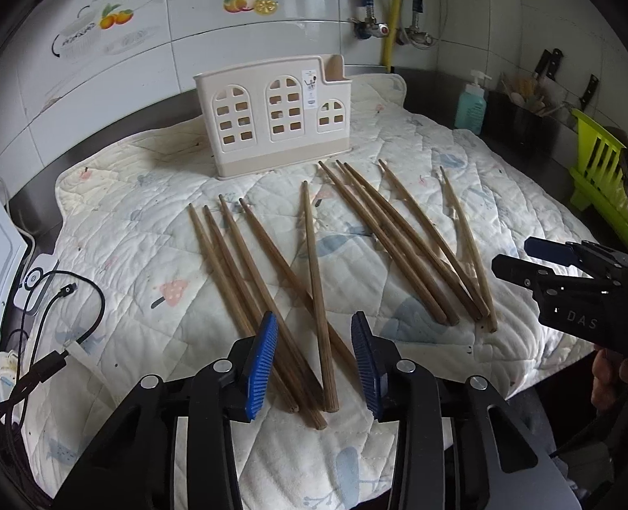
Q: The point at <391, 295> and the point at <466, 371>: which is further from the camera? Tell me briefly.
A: Probably the point at <391, 295>.
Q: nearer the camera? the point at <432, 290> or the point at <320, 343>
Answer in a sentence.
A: It looks like the point at <320, 343> is nearer.
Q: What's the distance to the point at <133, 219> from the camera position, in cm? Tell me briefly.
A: Around 25.7 cm.
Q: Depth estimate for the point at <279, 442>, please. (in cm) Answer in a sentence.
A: The point at <279, 442> sits about 11.1 cm away.
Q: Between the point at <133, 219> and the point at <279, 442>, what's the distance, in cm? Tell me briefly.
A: 29.7 cm or so.
